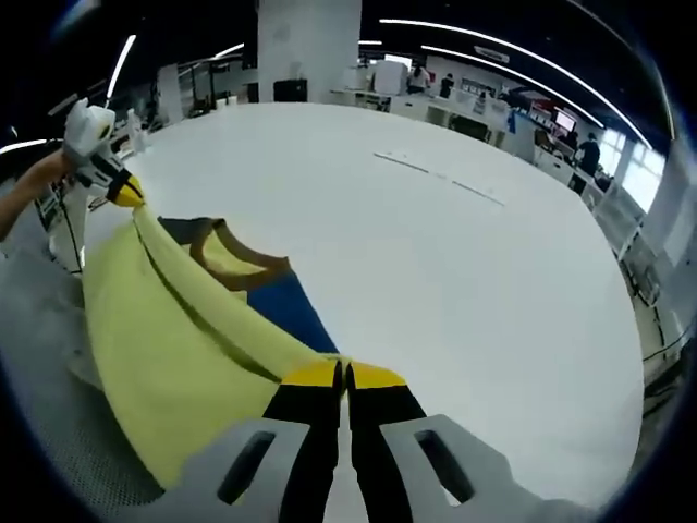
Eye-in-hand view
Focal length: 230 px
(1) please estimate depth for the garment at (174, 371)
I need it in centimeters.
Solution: 12.9 centimeters
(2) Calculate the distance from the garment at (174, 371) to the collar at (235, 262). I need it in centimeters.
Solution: 12.6 centimeters
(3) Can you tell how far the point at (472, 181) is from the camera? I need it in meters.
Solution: 0.407 meters
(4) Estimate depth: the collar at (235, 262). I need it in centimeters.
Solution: 22.0 centimeters
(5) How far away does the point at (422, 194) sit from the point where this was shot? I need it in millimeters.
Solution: 341 millimeters
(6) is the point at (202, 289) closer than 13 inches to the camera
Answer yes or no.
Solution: yes
